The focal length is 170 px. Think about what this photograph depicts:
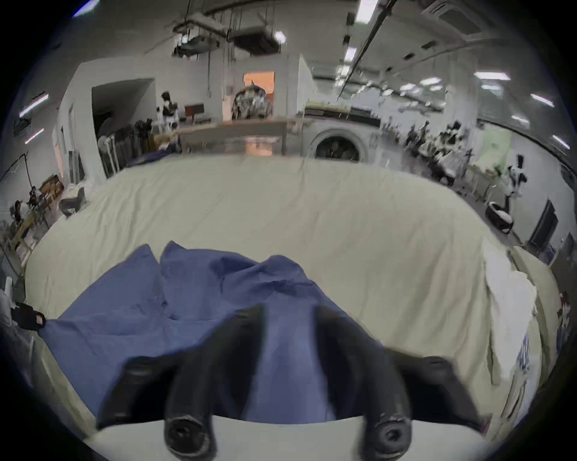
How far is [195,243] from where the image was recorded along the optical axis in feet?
0.939

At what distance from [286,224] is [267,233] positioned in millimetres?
46

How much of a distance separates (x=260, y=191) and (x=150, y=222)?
0.299 meters

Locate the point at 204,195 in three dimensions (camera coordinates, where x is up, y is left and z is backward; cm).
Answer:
(9.6, 22.9, -42.5)

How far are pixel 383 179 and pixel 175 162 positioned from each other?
950 millimetres

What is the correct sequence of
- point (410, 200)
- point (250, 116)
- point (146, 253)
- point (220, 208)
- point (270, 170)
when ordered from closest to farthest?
point (146, 253) < point (220, 208) < point (410, 200) < point (270, 170) < point (250, 116)

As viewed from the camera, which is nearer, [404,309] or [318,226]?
[404,309]

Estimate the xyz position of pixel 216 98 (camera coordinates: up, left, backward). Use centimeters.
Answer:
(441.0, 238.4, -425.1)

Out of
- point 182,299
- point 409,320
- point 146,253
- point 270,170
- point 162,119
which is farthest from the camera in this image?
point 162,119

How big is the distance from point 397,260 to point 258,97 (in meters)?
1.216

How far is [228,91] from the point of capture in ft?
14.305

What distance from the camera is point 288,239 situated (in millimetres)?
304

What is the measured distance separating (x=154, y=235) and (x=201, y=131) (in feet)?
2.571

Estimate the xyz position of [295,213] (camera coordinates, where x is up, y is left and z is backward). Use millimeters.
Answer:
(37, -15, -367)

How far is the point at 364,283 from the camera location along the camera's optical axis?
0.235m

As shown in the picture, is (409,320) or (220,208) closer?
(409,320)

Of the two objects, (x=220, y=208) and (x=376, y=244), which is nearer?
(x=376, y=244)

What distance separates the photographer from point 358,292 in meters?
0.223

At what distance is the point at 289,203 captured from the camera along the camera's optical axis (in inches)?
15.71

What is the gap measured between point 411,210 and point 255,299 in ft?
1.537

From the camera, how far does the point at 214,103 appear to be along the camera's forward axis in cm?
435.1

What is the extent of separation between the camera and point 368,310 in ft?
0.657

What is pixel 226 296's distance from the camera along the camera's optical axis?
0.559 ft
